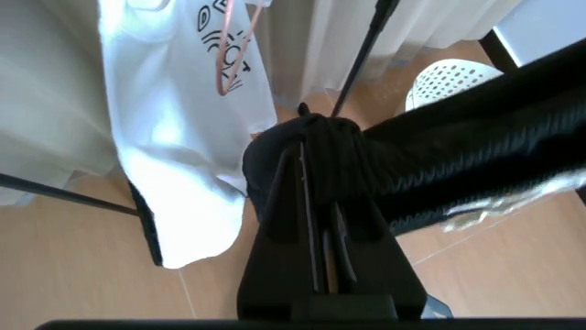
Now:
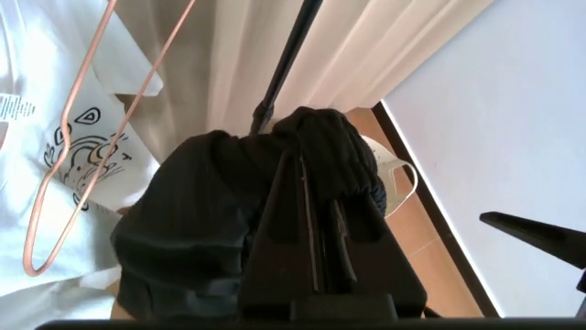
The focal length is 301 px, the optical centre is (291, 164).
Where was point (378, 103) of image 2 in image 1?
[490, 31]
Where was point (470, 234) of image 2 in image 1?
out of view
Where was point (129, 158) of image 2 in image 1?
[248, 69]
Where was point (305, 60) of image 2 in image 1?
out of view
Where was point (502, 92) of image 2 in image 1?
out of view
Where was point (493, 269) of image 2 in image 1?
out of view
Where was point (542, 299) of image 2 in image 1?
out of view
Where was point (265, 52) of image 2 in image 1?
out of view
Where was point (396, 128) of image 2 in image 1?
[511, 61]
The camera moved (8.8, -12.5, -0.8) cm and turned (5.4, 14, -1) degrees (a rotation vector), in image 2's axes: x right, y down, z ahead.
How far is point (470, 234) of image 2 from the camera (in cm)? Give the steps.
Match in image 1: out of view, so can't triangulate
Estimated depth ≈ 143.0 cm
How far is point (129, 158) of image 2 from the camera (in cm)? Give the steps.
Match in image 1: (248, 69)
Lens distortion: small
Corrected for the turn = (248, 69) rotated by (-5.4, -14, 1) degrees = (172, 93)
Shift in y = 93 − 158 = -65 px
Pixels from centre = 93 − 164 = -71 px
Depth = (focal length × move down − pixels from centre × move ahead) ÷ shift = (301 × (-12.5) − (-71) × (-0.8)) ÷ (-65) = (-3762.5 − 56.8) ÷ (-65) = -3819.3 ÷ (-65) = 58.8 cm
